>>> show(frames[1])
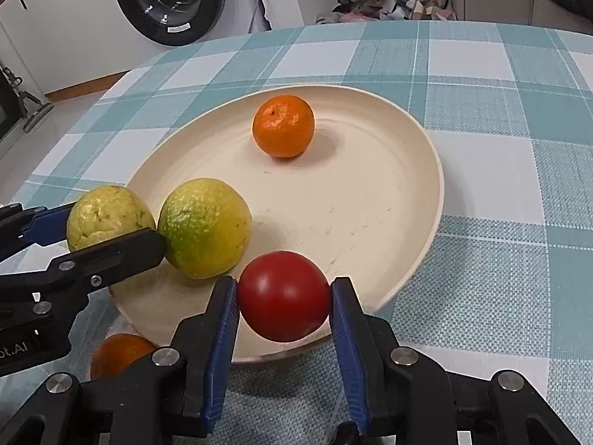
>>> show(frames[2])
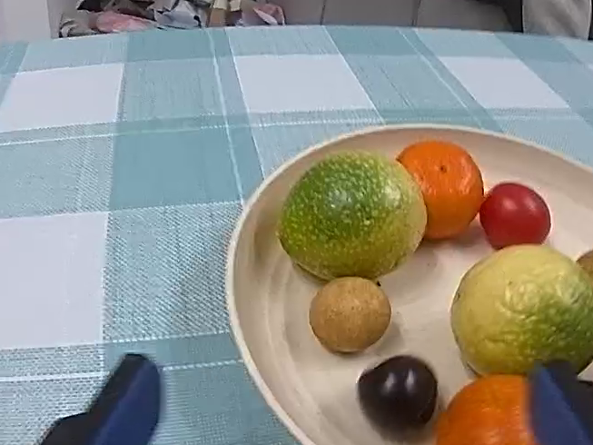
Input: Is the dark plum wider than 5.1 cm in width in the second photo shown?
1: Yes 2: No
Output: 2
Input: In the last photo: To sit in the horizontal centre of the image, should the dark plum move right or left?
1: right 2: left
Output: 2
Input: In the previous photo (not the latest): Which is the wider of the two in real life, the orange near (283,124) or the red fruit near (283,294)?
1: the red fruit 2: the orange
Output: 2
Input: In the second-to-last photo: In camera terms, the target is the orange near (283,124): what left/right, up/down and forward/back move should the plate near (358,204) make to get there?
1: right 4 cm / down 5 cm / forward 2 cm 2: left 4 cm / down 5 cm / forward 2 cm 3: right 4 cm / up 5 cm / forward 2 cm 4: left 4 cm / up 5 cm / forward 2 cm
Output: 4
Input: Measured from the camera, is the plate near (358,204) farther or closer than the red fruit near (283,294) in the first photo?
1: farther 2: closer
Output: 1
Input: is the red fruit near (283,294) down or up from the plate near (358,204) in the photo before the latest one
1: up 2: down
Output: 2
